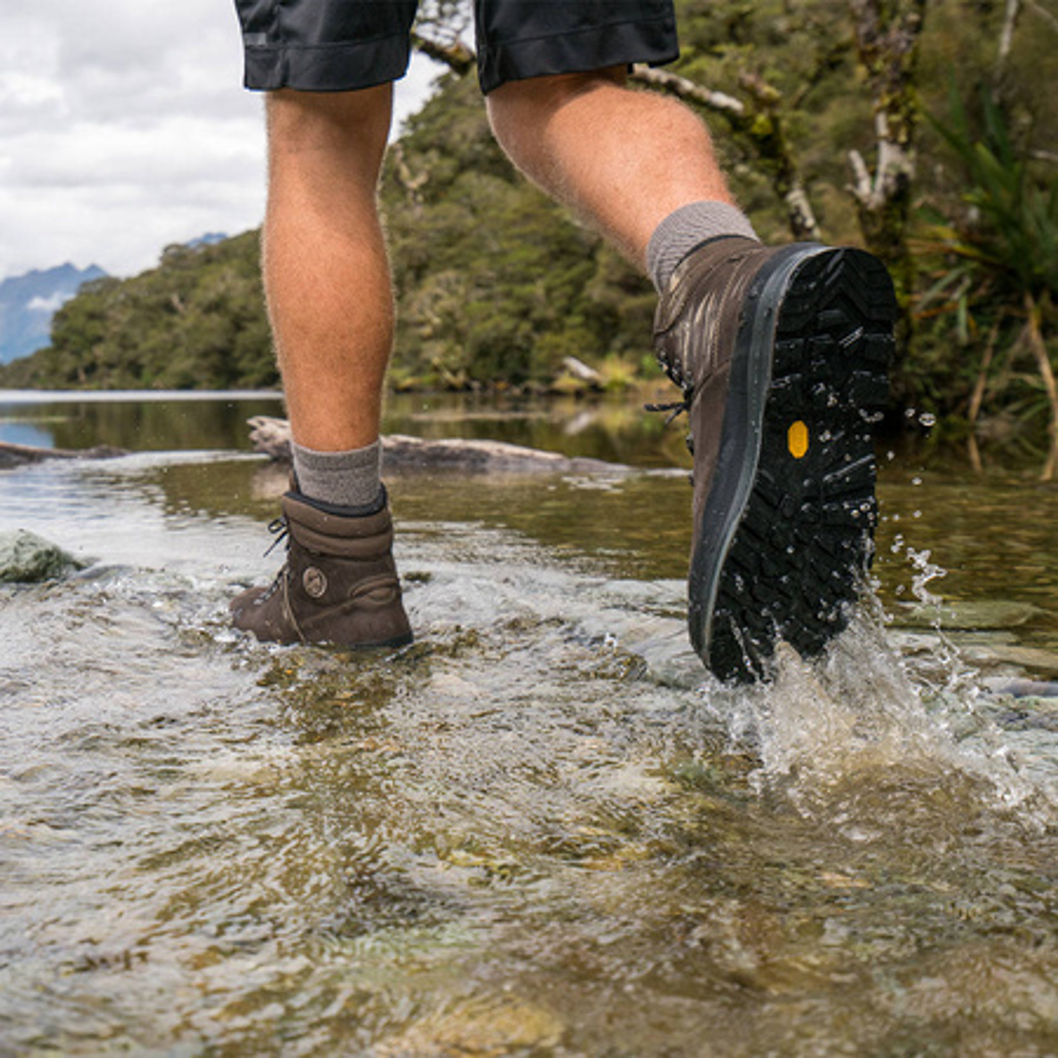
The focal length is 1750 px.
Input: Find the real distance, not the image one, between the hiking boot at column 777, row 440 and the gray hiking sock at column 692, row 236. Use metres. Leave out the unit.
Output: 0.20
Input: Determine whether the hiking boot at column 777, row 440 is positioned at a distance of less than 2 m from the camera.
Output: yes
Input: Tell me the distance between the camera and pixel column 309, row 288. Use metres. Leave out the unit.
Output: 1.48
